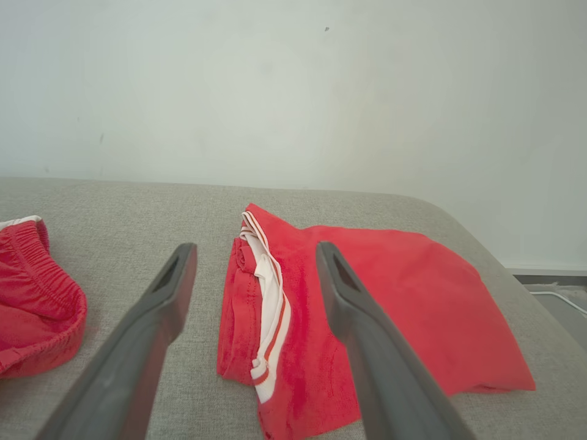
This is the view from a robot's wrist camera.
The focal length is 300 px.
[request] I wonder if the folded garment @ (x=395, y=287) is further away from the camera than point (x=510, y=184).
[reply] No.
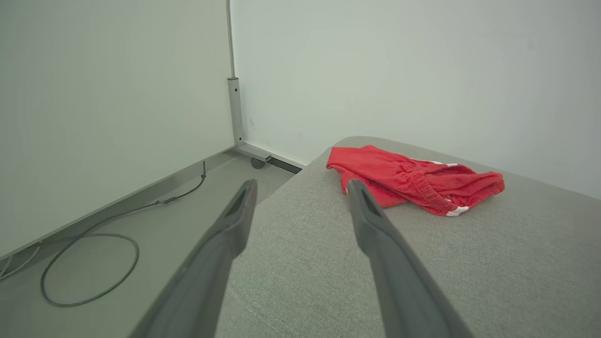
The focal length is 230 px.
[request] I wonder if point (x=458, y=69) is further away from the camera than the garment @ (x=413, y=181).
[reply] Yes.
